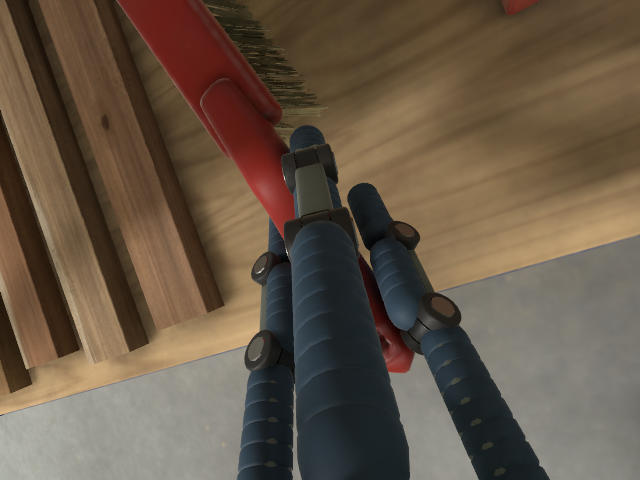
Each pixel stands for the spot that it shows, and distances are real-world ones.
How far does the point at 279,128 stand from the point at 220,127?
44 mm

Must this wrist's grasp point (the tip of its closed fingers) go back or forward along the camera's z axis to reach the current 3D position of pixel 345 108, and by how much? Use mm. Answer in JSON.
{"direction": "forward", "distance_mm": 88}

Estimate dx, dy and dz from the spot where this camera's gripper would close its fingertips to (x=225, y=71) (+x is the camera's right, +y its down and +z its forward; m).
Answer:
(-0.044, -0.058, -0.005)

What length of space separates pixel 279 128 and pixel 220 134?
0.044 meters

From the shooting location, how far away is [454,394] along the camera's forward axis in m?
0.107

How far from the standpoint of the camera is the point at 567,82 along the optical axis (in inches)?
8.39

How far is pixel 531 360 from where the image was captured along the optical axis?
0.509 m

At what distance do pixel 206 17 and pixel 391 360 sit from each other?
17.4cm

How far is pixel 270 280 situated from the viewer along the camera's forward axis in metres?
0.152

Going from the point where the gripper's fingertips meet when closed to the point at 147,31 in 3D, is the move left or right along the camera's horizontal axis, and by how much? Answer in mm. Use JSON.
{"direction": "left", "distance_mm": 86}

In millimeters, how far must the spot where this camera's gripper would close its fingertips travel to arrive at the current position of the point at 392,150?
102

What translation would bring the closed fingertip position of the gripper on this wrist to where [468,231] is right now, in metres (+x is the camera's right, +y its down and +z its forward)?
(0.095, 0.013, 0.066)

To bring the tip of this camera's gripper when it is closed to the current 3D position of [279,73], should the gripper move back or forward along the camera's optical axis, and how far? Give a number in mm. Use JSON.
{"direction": "forward", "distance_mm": 37}

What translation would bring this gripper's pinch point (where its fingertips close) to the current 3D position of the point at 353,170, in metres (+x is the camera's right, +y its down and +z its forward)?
(0.023, -0.031, 0.091)

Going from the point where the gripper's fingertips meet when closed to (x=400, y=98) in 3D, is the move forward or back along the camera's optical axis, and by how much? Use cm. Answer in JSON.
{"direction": "forward", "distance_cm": 7.4}

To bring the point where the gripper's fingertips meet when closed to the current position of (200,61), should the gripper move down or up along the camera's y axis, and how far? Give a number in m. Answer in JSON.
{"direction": "up", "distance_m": 0.064}

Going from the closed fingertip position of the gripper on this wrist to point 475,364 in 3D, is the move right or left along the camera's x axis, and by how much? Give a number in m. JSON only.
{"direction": "right", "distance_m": 0.045}

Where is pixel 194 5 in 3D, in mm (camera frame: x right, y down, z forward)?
(-59, -110, 176)

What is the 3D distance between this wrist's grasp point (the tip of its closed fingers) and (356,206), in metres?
0.017

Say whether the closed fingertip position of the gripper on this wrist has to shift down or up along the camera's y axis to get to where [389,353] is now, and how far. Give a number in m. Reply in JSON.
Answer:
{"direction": "down", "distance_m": 0.062}
